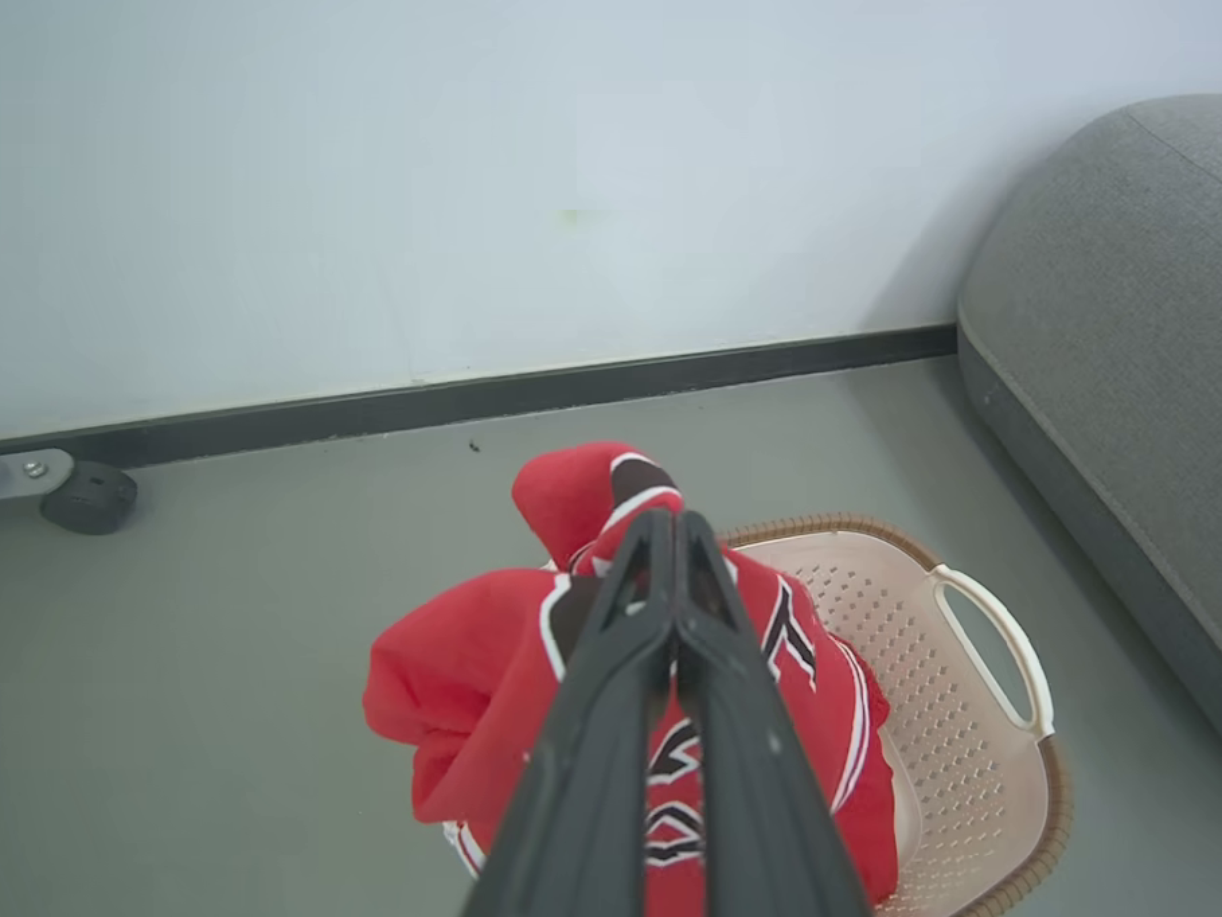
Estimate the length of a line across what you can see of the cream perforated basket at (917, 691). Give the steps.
Actual span ≈ 22.7 cm
Opposite edges: (847, 515), (1005, 910)
Span in pixels = √((1005 - 847)² + (910 - 515)²) = 425 px
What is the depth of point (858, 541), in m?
0.427
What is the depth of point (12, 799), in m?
0.386
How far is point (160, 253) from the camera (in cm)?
41.8
